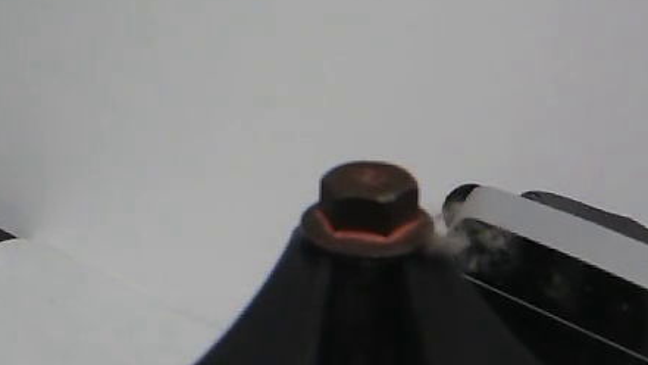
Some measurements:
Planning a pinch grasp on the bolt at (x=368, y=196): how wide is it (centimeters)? 1.5
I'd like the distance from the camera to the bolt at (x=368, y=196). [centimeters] 10.5
